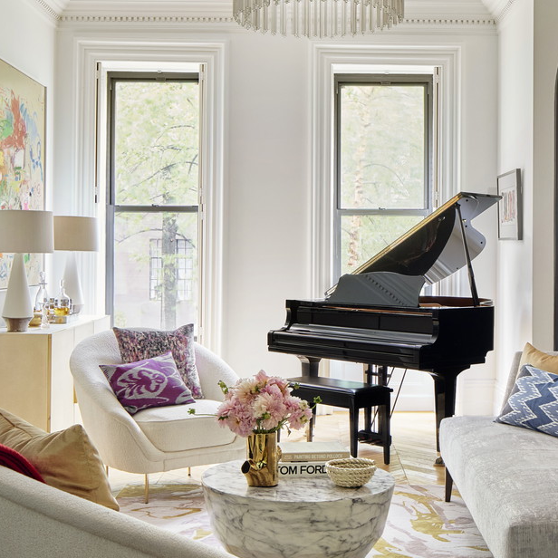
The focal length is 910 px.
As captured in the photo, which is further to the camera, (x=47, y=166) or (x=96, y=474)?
(x=47, y=166)

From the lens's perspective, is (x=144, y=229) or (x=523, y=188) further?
(x=144, y=229)

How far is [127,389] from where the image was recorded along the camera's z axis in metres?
4.82

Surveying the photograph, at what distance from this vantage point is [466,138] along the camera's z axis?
734cm

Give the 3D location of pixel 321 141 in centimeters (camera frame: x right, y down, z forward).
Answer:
(34, -109, 738)

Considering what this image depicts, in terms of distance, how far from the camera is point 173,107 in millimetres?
7602

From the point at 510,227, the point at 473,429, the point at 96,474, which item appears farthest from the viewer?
the point at 510,227

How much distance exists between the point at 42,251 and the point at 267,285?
7.53ft

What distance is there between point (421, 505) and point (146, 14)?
4601mm

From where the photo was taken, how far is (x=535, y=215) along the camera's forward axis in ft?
20.3

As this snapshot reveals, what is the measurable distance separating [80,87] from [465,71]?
304cm

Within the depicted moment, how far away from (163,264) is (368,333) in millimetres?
2516

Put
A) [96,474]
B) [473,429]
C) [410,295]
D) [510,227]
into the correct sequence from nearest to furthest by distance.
[96,474] < [473,429] < [410,295] < [510,227]

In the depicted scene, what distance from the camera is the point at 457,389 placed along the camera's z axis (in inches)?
296

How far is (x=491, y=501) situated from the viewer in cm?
311

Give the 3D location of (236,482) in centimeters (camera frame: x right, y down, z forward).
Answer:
(-16, 79, 350)

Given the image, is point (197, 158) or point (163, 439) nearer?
point (163, 439)

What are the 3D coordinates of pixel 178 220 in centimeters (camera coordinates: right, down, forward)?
(-82, -47, 758)

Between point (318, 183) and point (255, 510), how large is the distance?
14.6ft

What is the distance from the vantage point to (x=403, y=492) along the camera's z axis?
15.8ft

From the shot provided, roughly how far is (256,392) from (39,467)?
53.1 inches

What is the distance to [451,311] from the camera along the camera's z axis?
5201mm

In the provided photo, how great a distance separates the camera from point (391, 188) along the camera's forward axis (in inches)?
299
